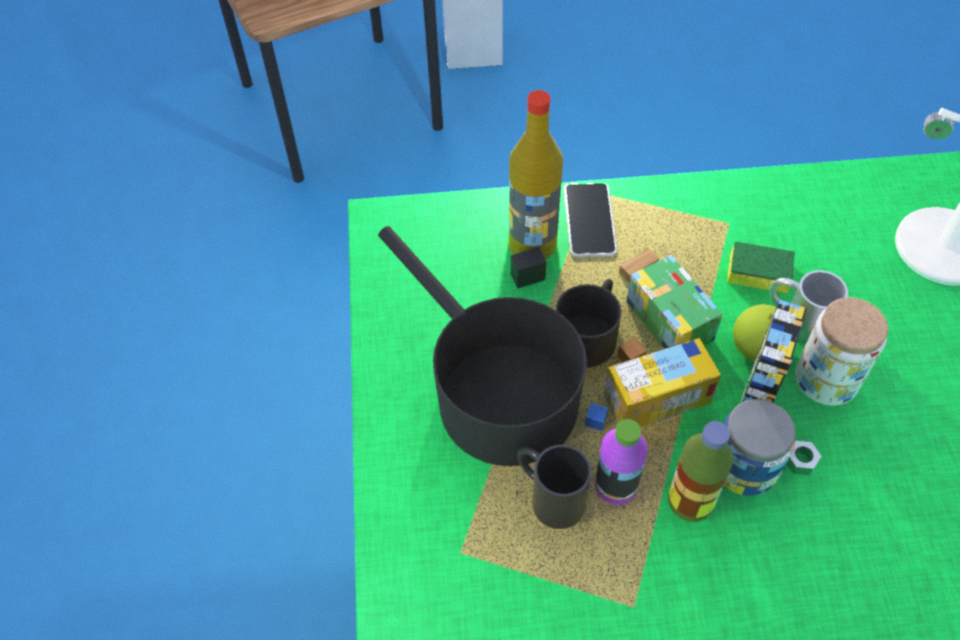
What's the range from the camera to the mug @ (593, 318)?
[A] 1.46 metres
[B] 0.94 metres
Answer: A
Can you tell how far the sponge @ (760, 266) is from the camera?
[A] 0.93 metres
[B] 2.34 metres
[C] 0.59 metres
[D] 1.47 metres
Answer: D
please estimate depth for the spot at pixel (872, 314)
[A] 0.68 metres
[B] 1.29 metres
[C] 2.44 metres
[D] 0.36 metres
Answer: B
For the log: distance between the sponge @ (760, 266) and the mug @ (593, 318)?
[A] 0.26 metres
[B] 0.14 metres
[C] 0.07 metres
[D] 0.04 metres
Answer: A
What's the distance to the box @ (662, 384) from the camera position?
[A] 2.84 metres
[B] 0.61 metres
[C] 1.31 metres
Answer: C
How far is the spot at pixel (538, 354) away from the box @ (662, 384)?
[A] 0.04 metres
[B] 0.20 metres
[C] 0.09 metres
Answer: B
